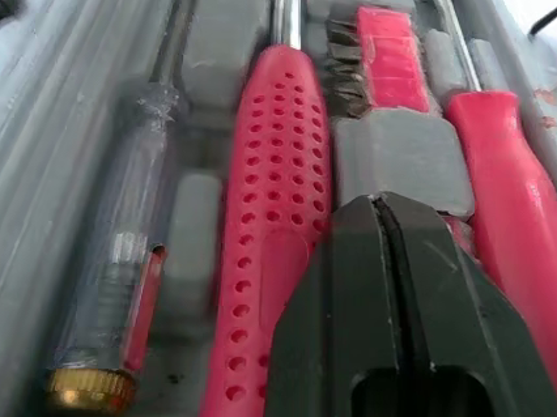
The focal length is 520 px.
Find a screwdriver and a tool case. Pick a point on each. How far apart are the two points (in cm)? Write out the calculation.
Screwdriver: at (527, 251), depth ~ 10.0 cm
Tool case: at (1, 198), depth ~ 8.5 cm
Gap in the image plane ~ 9.5 cm
Depth gap = 10.0 - 8.5 = 1.5 cm
Straight-line distance = sqrt(gap in the image plane**2 + depth gap**2) = sqrt(9.5**2 + 1.5**2) = 9.6 cm
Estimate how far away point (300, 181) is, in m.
0.101
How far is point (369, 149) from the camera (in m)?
0.108
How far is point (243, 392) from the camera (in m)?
0.073
